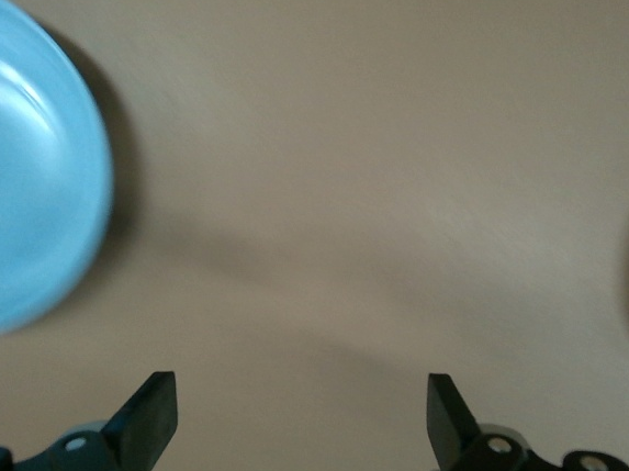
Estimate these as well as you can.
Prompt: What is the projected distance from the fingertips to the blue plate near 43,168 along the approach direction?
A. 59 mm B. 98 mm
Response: B.

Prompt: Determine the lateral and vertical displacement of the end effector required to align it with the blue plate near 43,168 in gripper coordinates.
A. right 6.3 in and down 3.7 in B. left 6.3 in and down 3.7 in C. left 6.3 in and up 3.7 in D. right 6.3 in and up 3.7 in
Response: C.

